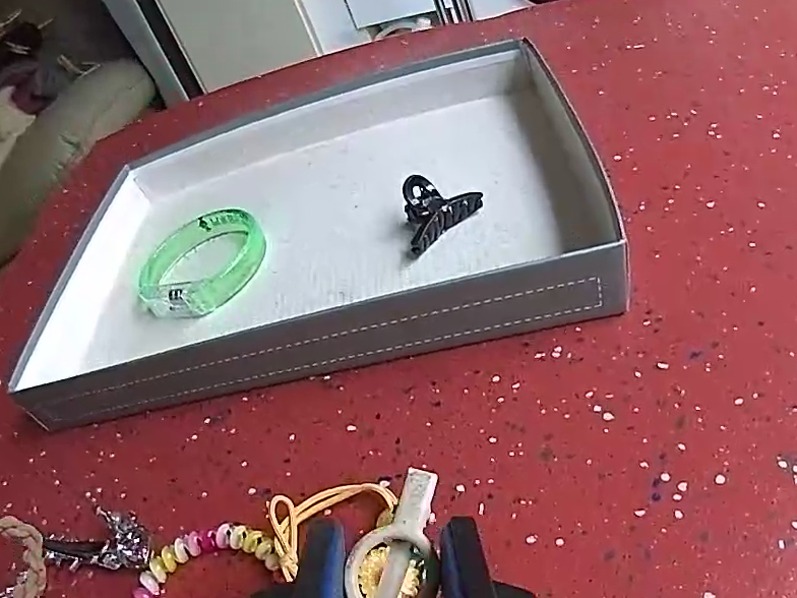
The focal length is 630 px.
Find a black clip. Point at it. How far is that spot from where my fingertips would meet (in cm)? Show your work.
Where the fingertips would meet: pixel (391, 555), depth ≈ 12.9 cm
Black clip: pixel (434, 213), depth ≈ 27.2 cm
Forward = object depth - fingertip depth = 27.2 - 12.9 = 14.3 cm
Right of the fingertips ≈ 2.1 cm
Down from the fingertips ≈ -11.2 cm
Straight-line distance = √(forward² + right² + down²) = √(14.3² + 2.1² + (-11.2)²) = 18.3 cm
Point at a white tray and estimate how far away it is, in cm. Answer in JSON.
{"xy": [89, 351], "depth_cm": 32.6}
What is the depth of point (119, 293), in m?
0.354
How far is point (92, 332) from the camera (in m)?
0.337
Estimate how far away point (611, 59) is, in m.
0.358
